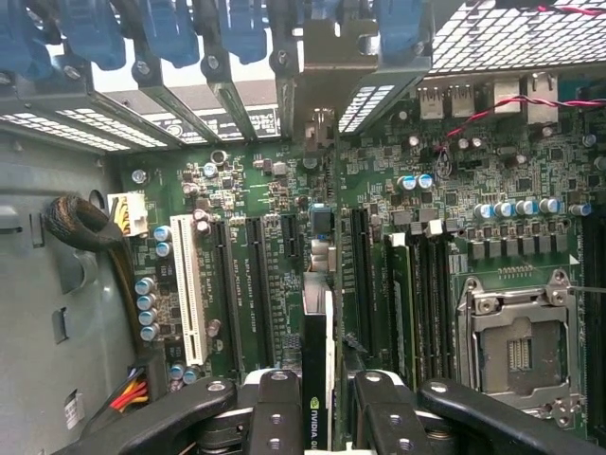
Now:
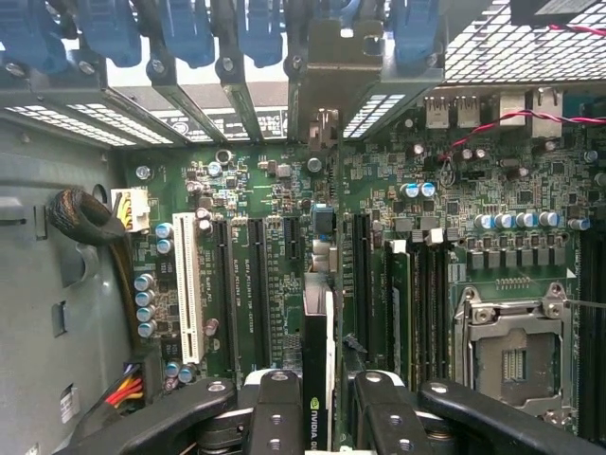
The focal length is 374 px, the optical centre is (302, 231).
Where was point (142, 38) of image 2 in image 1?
[126, 40]
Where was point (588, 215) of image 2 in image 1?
[589, 200]
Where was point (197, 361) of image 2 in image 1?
[201, 363]
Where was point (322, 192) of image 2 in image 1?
[319, 189]
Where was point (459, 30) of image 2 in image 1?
[446, 18]
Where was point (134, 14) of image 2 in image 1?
[117, 16]
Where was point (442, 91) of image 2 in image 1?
[435, 81]
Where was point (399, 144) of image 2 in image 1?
[394, 137]
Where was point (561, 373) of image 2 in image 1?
[568, 361]
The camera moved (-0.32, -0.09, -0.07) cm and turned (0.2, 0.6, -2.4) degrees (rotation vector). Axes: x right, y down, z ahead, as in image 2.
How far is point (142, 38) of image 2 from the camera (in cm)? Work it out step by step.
In image 1: (126, 40)
Lens distortion: small
Corrected for the turn = (126, 40) rotated by (-0.2, -0.6, 2.4) degrees = (130, 33)
Disparity in x = 130 - 142 = -12 px
Pixels from centre = 130 - 302 = -172 px
Depth = (focal length * move right - pixels from centre * move ahead) / disparity = (374 * (-0.32) - (-172) * (-0.07)) / (-12) = (-119.68 - 12.04) / (-12) = -131.72 / (-12) = 11.0 cm
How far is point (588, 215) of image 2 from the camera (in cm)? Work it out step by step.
In image 1: (589, 200)
Lens distortion: small
Corrected for the turn = (589, 200) rotated by (-0.2, -0.6, 2.4) degrees = (584, 213)
Disparity in x = 584 - 588 = -4 px, too small to triangulate
Depth ≈ 23.0 cm
